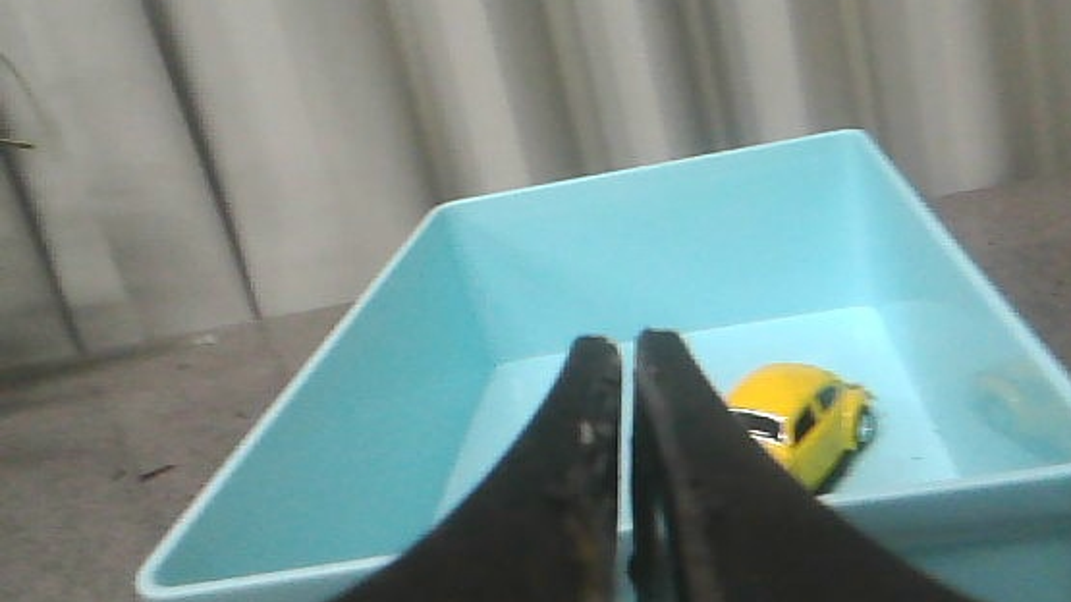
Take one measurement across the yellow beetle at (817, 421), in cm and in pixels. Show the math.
True span ≈ 4.8 cm
Endpoints: (763, 367), (849, 453)
Apparent span = sqrt((849 - 763)^2 + (453 - 367)^2) = 122 px
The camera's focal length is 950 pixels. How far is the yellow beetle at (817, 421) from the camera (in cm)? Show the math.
Distance from the camera = focal length * true span / apparent span = 950 * 4.8 / 122 = 37.4 cm
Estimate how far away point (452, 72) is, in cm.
68.1
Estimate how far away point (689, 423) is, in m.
0.09
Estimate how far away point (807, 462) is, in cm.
36.7
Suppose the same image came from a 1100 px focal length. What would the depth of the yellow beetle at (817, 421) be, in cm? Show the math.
Distance from the camera = focal length * true span / apparent span = 1100 * 4.8 / 122 = 43.3 cm
